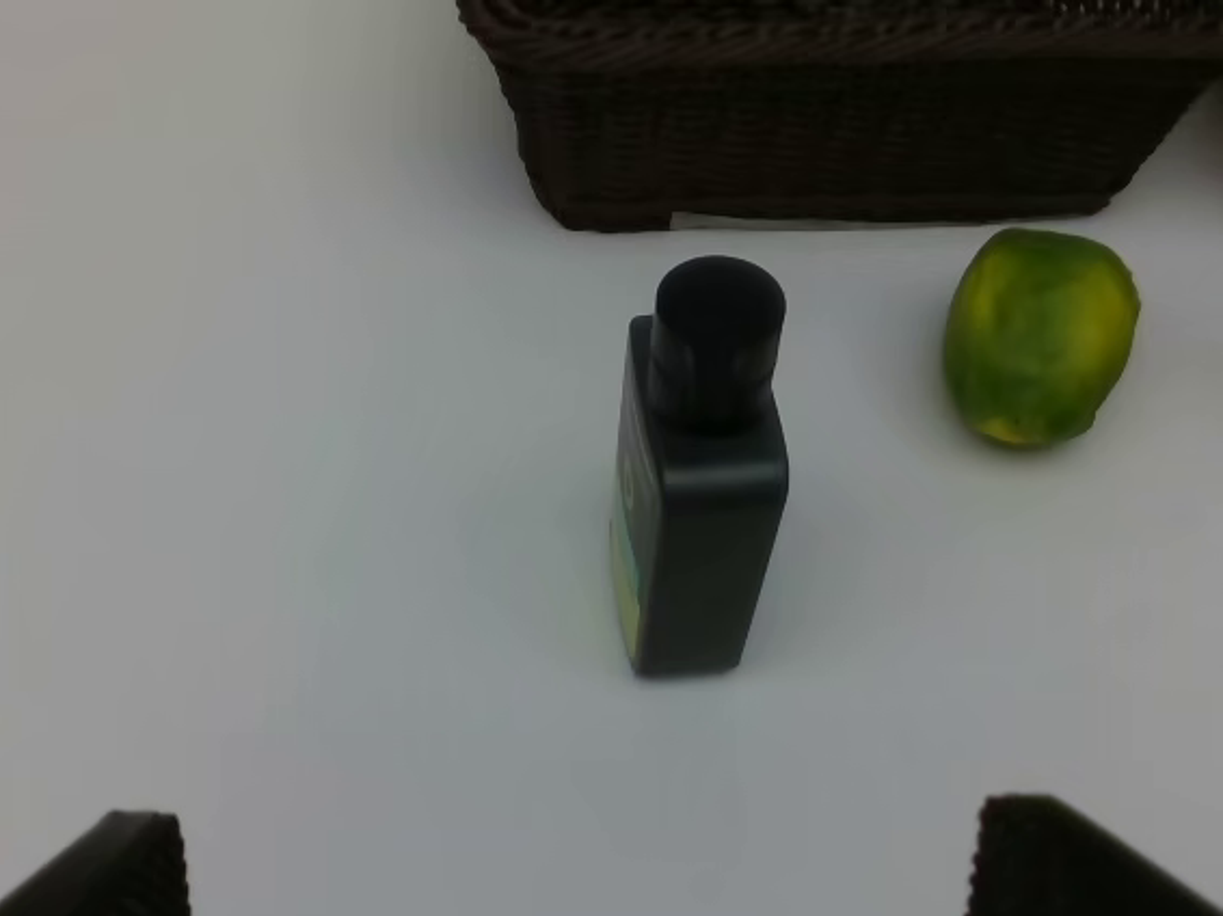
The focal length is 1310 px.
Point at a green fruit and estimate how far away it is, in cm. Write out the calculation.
Position in the image: (1046, 303)
Opposite edges: (1016, 446), (1061, 234)
Size in the image = sqrt((1061 - 1016)^2 + (446 - 234)^2) = 217 px
True size ≈ 7.6 cm
Distance = focal length * true size / size in the image = 1310 * 7.6 / 217 = 45.9 cm
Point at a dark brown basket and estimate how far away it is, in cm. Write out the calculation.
Position in the image: (744, 109)
Opposite edges: (515, 115), (1178, 115)
Size in the image = 1178 - 515 = 663 px
True size ≈ 24.2 cm
Distance = focal length * true size / size in the image = 1310 * 24.2 / 663 = 47.8 cm
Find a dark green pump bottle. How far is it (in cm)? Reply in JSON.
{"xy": [701, 443], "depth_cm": 33.6}
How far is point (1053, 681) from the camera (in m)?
0.414
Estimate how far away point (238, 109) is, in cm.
57.6
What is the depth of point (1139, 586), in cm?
43.6
